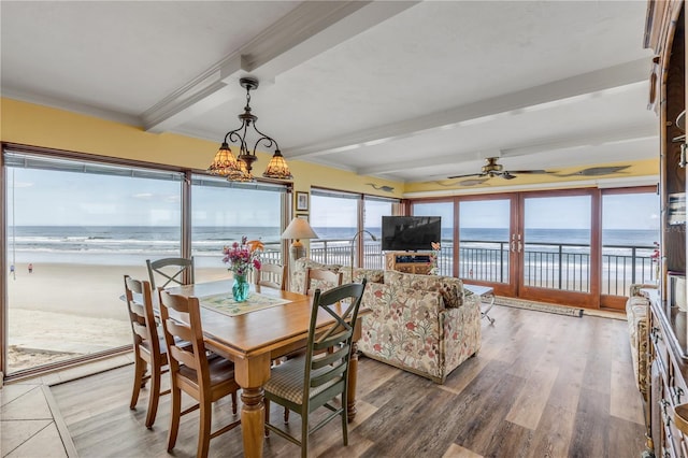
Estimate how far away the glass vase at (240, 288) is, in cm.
240.0
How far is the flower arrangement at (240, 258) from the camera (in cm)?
233.0
